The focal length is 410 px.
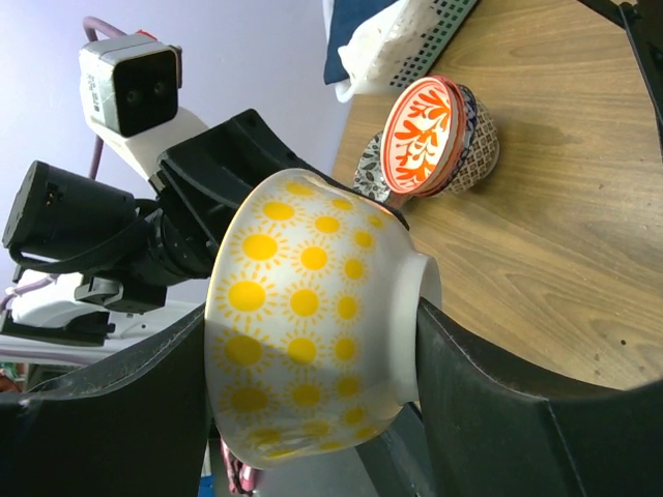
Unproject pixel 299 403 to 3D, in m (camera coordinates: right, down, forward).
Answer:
(-0.010, 0.045, 0.119)

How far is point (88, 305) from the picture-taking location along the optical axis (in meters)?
0.45

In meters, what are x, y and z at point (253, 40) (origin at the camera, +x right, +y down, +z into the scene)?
(-0.150, -0.388, 0.747)

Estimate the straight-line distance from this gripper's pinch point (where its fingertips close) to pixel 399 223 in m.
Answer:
0.04

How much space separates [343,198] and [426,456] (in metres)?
0.39

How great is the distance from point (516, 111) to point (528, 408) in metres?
0.42

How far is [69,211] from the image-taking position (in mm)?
239

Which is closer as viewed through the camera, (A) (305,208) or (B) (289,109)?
(A) (305,208)

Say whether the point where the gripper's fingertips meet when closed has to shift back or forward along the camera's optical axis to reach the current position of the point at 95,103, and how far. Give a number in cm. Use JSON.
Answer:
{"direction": "forward", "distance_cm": 6.3}

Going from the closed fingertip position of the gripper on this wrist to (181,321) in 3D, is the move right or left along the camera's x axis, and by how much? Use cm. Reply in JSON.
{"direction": "left", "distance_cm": 3.8}

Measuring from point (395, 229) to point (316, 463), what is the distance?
630 millimetres

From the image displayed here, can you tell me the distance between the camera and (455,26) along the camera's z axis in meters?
0.51

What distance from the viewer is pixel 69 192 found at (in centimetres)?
24.0

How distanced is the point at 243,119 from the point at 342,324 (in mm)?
164

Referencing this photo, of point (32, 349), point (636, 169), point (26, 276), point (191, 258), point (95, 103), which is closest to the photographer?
point (95, 103)

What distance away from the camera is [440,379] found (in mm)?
98

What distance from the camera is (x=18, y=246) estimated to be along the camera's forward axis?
0.23 meters

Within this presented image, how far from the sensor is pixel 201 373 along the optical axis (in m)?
0.11

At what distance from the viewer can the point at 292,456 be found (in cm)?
13.0

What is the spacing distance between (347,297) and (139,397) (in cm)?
6.2

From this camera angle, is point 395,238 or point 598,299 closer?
point 395,238

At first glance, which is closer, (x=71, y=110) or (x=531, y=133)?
(x=531, y=133)

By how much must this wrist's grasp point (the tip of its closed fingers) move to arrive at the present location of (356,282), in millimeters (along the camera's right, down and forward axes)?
(13, -10, -25)

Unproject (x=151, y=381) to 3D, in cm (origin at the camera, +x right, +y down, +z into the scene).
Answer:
(-3.8, 2.7, 8.3)

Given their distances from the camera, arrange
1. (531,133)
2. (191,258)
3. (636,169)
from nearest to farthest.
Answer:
(191,258) < (636,169) < (531,133)

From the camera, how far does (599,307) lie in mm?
299

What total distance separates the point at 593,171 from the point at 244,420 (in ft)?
1.08
